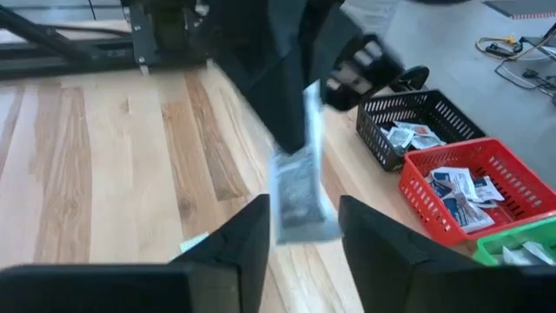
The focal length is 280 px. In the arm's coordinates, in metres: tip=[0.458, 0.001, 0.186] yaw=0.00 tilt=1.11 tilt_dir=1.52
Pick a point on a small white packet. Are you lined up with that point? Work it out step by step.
Small white packet: at (300, 186)
Where the gripper would land if it went straight down: (306, 205)
Error right in the picture ≈ -0.002 m
Error up in the picture ≈ 0.007 m
Picture right, in the arm's axes = (cos(yaw), sin(yaw)) = (cos(0.00), sin(0.00)) = (1.000, 0.000)
Picture up, in the arm's axes = (-sin(yaw), cos(yaw)) = (0.000, 1.000)
Move = error right × picture right + error up × picture up = -0.002 × (1.000, 0.000) + 0.007 × (0.000, 1.000) = (-0.002, 0.007) m
Goal = tip + move = (0.458, 0.001) + (-0.002, 0.007) = (0.456, 0.008) m
Distance to move = √((-0.002)² + 0.007²) = 0.007 m
Lined up (within 0.02 m)? 0.007 < 0.02, so yes
